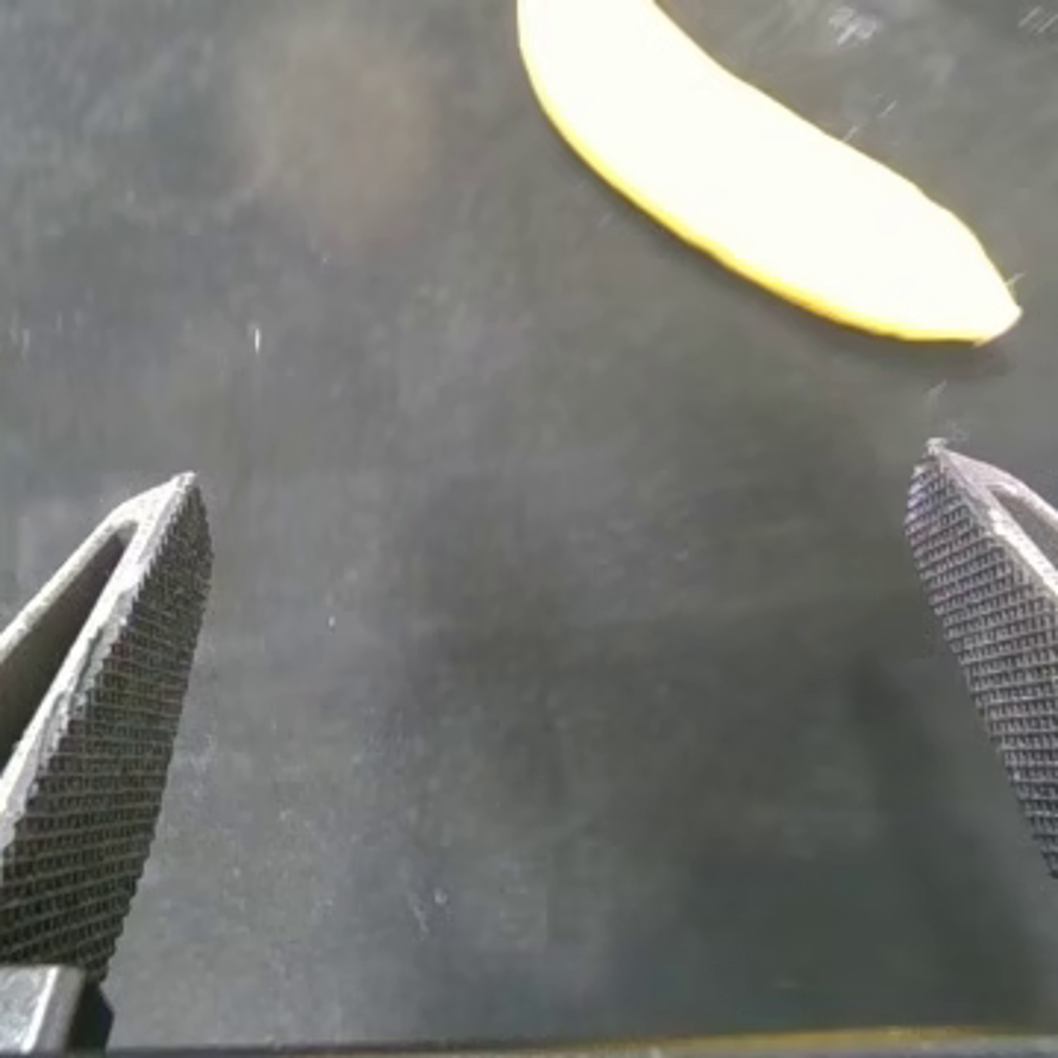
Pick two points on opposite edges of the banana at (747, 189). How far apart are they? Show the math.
True size ≈ 4.0 cm
Opposite edges: (705, 250), (798, 118)
Size in pixels = sqrt((798 - 705)^2 + (250 - 118)^2) = 161 px
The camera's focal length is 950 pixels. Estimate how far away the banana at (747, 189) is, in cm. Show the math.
Depth = focal length * true size / size in pixels = 950 * 4.0 / 161 = 23.6 cm
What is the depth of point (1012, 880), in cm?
19.2
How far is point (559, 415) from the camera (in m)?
0.245
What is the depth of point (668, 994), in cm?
18.6
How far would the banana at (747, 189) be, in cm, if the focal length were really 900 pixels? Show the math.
Depth = focal length * true size / size in pixels = 900 * 4.0 / 161 = 22.4 cm
